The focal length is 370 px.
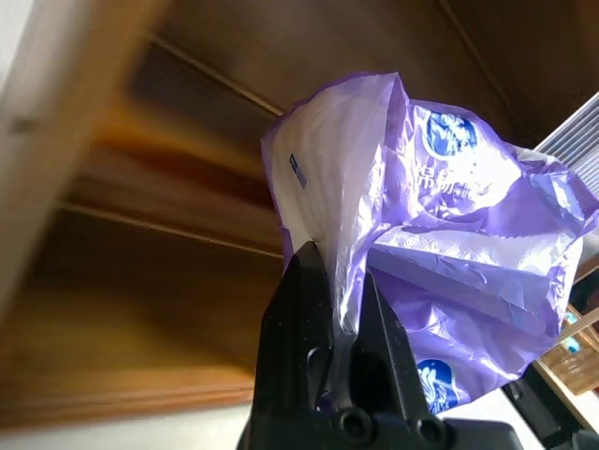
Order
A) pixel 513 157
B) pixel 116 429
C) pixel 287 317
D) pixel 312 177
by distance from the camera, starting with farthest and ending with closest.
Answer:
pixel 116 429 → pixel 513 157 → pixel 312 177 → pixel 287 317

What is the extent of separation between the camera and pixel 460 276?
4.26 inches

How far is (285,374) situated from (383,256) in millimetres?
47

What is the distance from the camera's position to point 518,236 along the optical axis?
4.77 inches

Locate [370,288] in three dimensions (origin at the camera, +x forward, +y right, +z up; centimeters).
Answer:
(8.1, 1.5, -1.4)

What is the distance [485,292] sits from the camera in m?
0.112

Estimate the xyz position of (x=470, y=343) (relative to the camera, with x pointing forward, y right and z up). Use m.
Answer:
(0.117, 0.054, -0.038)

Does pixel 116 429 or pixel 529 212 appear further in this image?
pixel 116 429

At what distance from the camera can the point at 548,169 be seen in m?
0.132

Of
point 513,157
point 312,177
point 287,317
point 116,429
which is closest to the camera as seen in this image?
point 287,317

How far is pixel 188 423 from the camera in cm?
23.1

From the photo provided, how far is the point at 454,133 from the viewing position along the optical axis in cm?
11.1

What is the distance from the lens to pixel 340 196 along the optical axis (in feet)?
0.286

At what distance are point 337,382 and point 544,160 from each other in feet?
0.406

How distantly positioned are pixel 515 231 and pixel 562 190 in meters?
0.027

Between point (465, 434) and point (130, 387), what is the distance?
0.648ft

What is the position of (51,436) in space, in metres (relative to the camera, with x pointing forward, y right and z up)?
(0.178, -0.122, -0.104)

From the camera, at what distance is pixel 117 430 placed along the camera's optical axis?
201 millimetres

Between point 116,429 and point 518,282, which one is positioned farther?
point 116,429

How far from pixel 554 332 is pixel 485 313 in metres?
0.025

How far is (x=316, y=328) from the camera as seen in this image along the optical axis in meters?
0.071

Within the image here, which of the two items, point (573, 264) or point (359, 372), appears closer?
point (359, 372)
